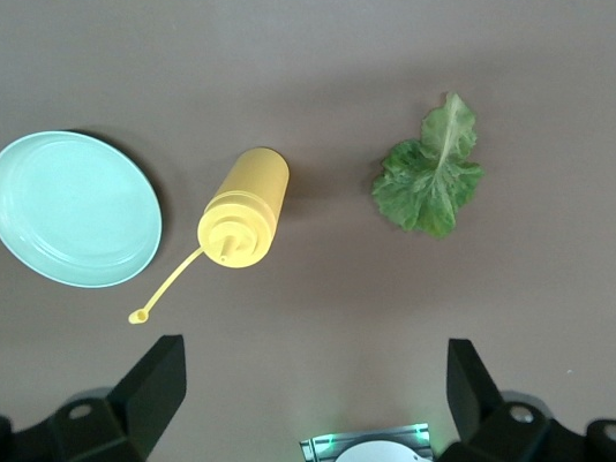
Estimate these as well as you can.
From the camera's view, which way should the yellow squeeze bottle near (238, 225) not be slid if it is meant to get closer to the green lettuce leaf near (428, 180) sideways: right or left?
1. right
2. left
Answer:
2
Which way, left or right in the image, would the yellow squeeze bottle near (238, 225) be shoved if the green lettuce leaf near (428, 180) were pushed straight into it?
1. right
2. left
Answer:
2
